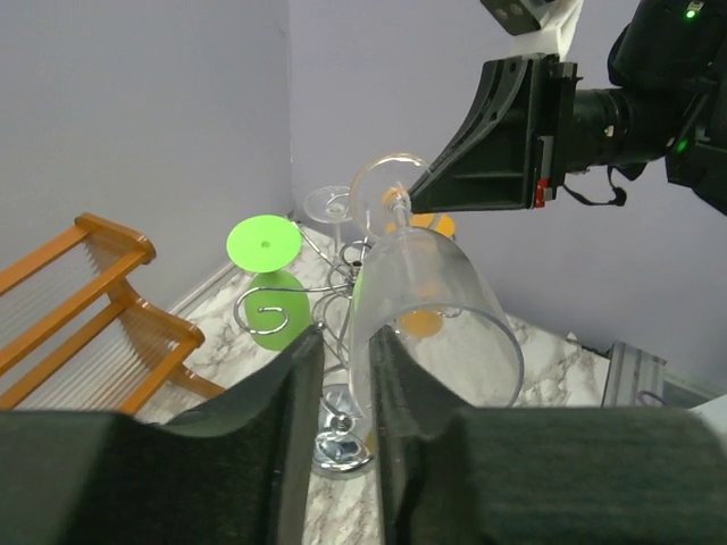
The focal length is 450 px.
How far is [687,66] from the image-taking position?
0.286m

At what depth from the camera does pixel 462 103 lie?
0.732 m

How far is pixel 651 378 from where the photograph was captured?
790 millimetres

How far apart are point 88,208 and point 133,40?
0.745 feet

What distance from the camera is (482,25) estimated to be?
64.9 cm

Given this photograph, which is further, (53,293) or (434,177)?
(53,293)

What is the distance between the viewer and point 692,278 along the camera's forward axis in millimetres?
704

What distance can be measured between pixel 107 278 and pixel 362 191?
0.309m

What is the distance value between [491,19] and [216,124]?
46.1 centimetres

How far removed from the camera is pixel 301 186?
1.019 metres

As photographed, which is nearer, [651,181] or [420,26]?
[651,181]

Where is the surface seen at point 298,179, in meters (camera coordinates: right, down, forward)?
(-0.158, -0.224, 1.012)

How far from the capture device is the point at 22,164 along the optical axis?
1.662 ft

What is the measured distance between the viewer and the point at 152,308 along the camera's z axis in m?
0.591

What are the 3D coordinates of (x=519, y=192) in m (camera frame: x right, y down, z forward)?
(0.107, -0.061, 0.313)

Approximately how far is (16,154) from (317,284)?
1.697 ft

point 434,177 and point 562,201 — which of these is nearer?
point 434,177

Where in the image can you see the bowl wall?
(432,295)
